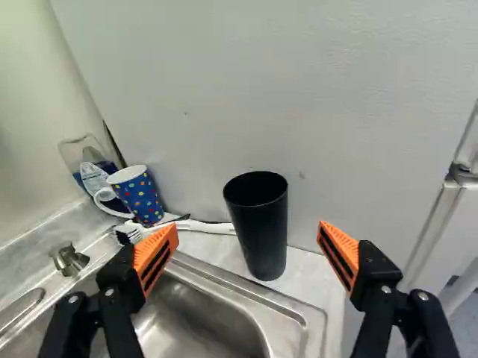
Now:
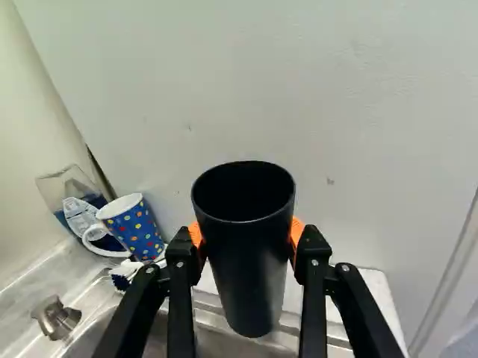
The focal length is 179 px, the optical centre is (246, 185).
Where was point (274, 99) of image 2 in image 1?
[258, 95]
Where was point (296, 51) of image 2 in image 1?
[278, 52]
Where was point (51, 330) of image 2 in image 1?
[62, 267]
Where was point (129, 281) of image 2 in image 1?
[129, 237]
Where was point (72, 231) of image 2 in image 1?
[87, 191]
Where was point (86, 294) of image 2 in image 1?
[95, 245]
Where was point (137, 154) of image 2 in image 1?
[143, 130]
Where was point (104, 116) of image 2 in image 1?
[116, 93]
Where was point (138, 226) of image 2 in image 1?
[141, 193]
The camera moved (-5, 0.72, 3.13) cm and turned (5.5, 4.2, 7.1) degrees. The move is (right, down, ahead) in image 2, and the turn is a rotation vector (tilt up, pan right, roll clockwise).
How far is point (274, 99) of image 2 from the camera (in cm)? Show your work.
Same point in image 1: (258, 95)
Lens distortion: small
Corrected for the turn = (258, 95) rotated by (-5.5, -4.2, -7.1) degrees = (235, 116)
Shift in x = 235 - 274 = -39 px
Pixels from centre = 235 - 246 = -11 px
Depth = (focal length * move right - pixels from centre * move ahead) / shift = (179 * (-5) - (-11) * 3.13) / (-39) = (-895 - (-34.43)) / (-39) = -860.57 / (-39) = 22.1 cm
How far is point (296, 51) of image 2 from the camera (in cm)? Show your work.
Same point in image 1: (278, 52)
Lens distortion: small
Corrected for the turn = (278, 52) rotated by (-5.5, -4.2, -7.1) degrees = (249, 76)
Shift in x = 249 - 296 = -47 px
Pixels from centre = 249 - 246 = 3 px
Depth = (focal length * move right - pixels from centre * move ahead) / shift = (179 * (-5) - 3 * 3.13) / (-47) = (-895 - 9.39) / (-47) = -904.39 / (-47) = 19.2 cm
